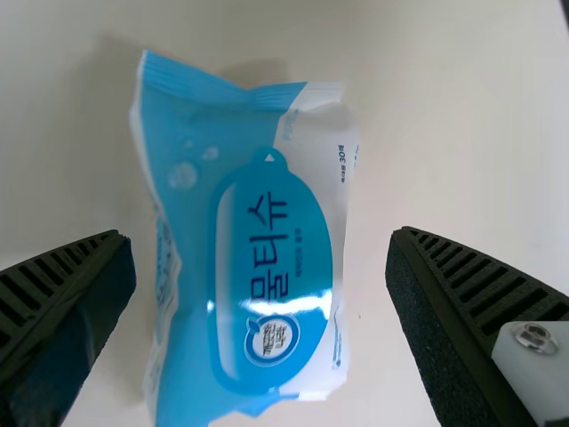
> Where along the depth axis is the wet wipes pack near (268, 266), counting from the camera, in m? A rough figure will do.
Approximately 0.10 metres
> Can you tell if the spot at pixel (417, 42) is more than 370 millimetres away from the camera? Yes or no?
No
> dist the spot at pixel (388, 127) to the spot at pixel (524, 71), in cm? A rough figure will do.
Approximately 11 centimetres
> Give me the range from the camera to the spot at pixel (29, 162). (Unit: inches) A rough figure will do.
Approximately 5 inches
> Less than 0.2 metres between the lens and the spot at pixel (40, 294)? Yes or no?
Yes
